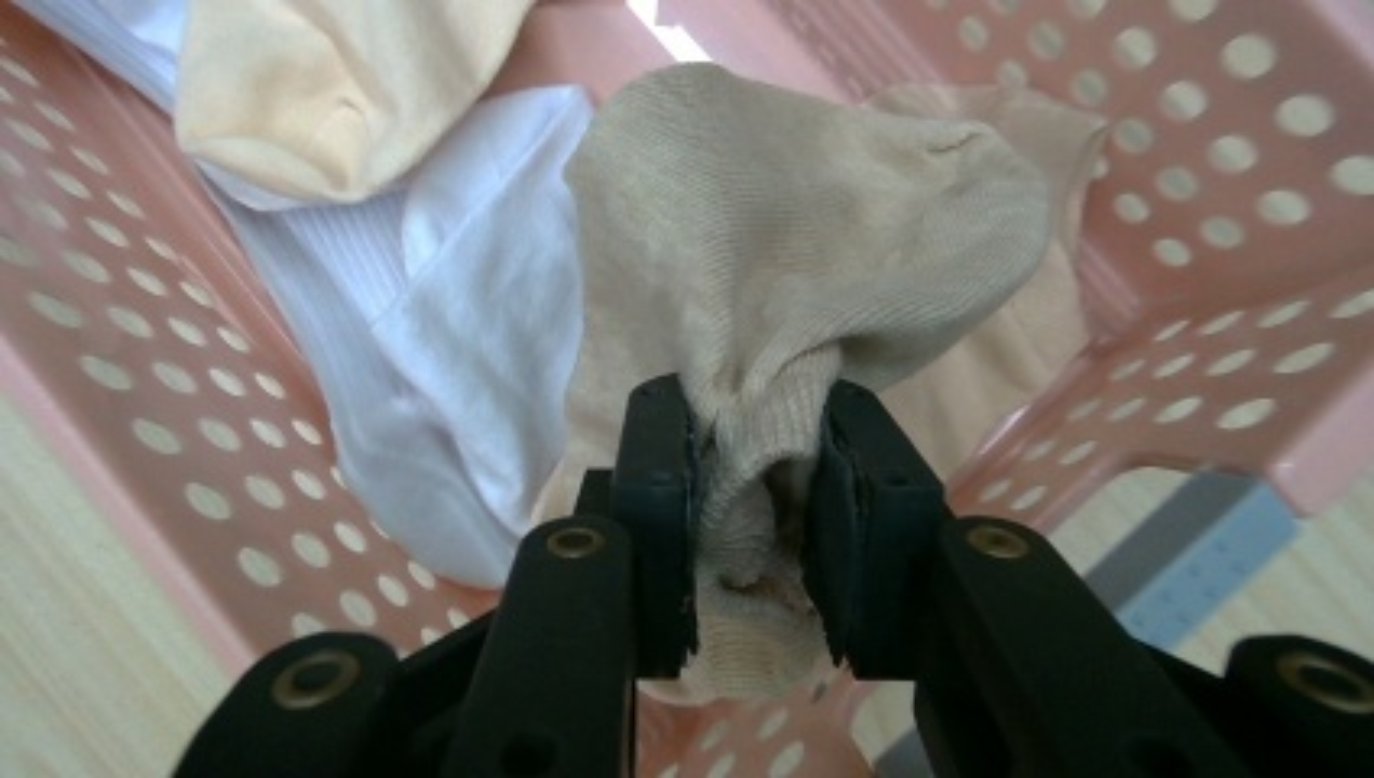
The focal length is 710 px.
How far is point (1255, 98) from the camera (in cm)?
13.5
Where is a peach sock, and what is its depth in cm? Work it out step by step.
Location: (328, 79)
Edges: (176, 102), (471, 102)
Size in pixels = 471 - 176 = 295 px
Physical size: about 7.0 cm
Distance = focal length * physical size / size in pixels = 710 * 7.0 / 295 = 16.8 cm
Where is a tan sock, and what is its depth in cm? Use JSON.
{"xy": [811, 228], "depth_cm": 11.5}
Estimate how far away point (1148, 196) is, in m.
0.170
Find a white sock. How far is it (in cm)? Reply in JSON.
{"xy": [439, 325], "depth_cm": 15.9}
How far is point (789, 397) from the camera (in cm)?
9.4
